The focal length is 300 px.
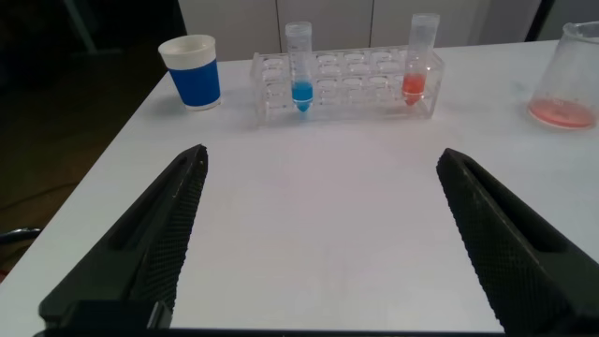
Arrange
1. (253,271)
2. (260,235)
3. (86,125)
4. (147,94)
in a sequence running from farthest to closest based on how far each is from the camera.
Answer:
(147,94)
(86,125)
(260,235)
(253,271)

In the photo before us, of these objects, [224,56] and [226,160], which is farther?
[224,56]

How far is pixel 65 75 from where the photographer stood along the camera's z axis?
8.599ft

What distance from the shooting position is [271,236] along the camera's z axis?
0.918ft

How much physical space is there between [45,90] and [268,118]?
9.367 ft

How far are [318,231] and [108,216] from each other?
21.9cm

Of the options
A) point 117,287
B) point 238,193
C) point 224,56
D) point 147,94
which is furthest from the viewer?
point 147,94

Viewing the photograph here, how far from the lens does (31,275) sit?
26.6cm

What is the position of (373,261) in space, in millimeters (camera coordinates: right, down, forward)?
(67, 79, 253)

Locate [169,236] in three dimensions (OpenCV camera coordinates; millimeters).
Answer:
(-34, 19, 83)

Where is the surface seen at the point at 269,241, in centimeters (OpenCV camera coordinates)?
(-2.3, 6.8, 27.5)

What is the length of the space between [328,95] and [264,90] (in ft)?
0.28

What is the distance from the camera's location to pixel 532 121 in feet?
1.27

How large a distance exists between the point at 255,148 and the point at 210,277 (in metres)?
0.18

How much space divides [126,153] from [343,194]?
0.935ft

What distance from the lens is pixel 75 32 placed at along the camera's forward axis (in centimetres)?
291.4

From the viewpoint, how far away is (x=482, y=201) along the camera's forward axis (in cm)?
9.0

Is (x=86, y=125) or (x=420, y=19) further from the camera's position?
(x=86, y=125)

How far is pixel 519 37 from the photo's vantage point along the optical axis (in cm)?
117.7

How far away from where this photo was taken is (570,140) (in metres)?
0.35

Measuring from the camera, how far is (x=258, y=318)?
0.736 ft

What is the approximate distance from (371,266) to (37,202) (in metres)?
1.81
